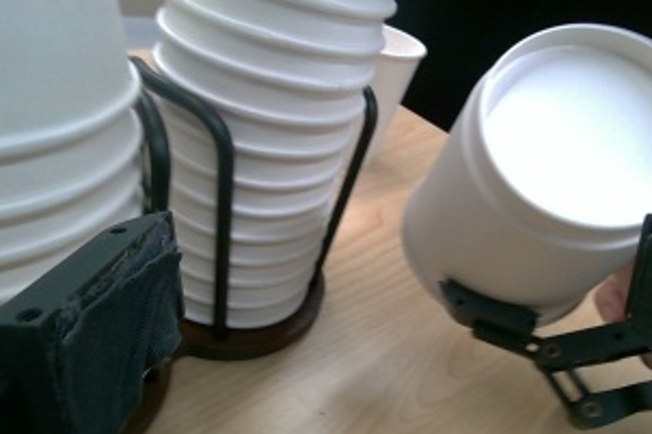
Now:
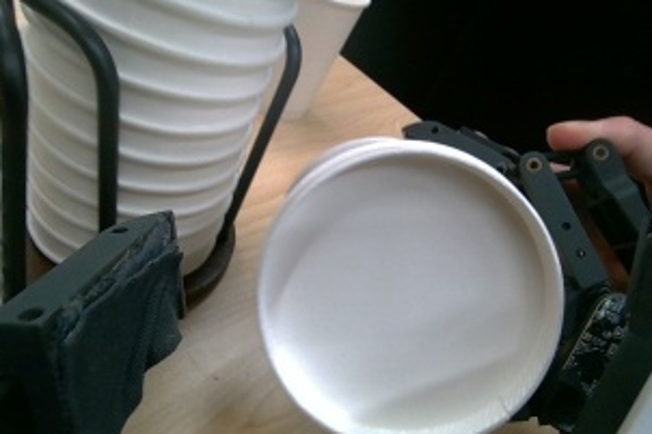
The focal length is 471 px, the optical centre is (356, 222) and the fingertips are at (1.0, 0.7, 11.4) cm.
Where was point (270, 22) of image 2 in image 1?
[355, 84]
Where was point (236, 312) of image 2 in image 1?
[333, 350]
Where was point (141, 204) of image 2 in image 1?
[248, 253]
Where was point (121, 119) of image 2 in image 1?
[235, 181]
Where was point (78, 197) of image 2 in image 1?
[199, 253]
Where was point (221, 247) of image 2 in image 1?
[313, 290]
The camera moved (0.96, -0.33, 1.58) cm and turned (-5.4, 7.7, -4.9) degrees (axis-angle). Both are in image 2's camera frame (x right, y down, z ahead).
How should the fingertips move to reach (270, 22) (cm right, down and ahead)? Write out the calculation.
Match in image 1: (355, 84)
Lens distortion: small
Corrected for the turn = (355, 84) rotated by (5.4, -7.7, 4.9) degrees = (305, 31)
Disparity in x = 305 - 270 = 35 px
Pixels from centre = 305 - 356 = -51 px
Depth = (focal length × move right - pixels from centre × move ahead) / disparity = (471 × 0.96 - (-51) × 1.58) / 35 = (452.16 - (-80.58)) / 35 = 532.74 / 35 = 15.2 cm
Right of the camera = (x - centre x) × depth / focal length = (270 - 356) × 15.2 / 471 = -2.8 cm
Down from the camera = (y - centre y) × depth / focal length = (22 - 222) × 15.2 / 471 = -6.5 cm
Offset = (right, down, depth) - fingertips = (-2.8, -6.5, 15.2) - (1.0, 0.7, 11.4) = (-3.8, -7.2, 3.8) cm
Between the fingers? no
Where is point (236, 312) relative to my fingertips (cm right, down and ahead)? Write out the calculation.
Match in image 1: (333, 350)
Lens distortion: small
Corrected for the turn = (333, 350) rotated by (5.4, -7.7, 4.9) degrees = (261, 300)
Disparity in x = 261 - 236 = 25 px
Pixels from centre = 261 - 356 = -95 px
Depth = (focal length × move right - pixels from centre × move ahead) / disparity = (471 × 0.96 - (-95) × 1.58) / 25 = (452.16 - (-150.1)) / 25 = 602.26 / 25 = 24.1 cm
Right of the camera = (x - centre x) × depth / focal length = (236 - 356) × 24.1 / 471 = -6.1 cm
Down from the camera = (y - centre y) × depth / focal length = (312 - 222) × 24.1 / 471 = 4.6 cm
Offset = (right, down, depth) - fingertips = (-6.1, 4.6, 24.1) - (1.0, 0.7, 11.4) = (-7.1, 3.9, 12.7) cm
Between the fingers? no
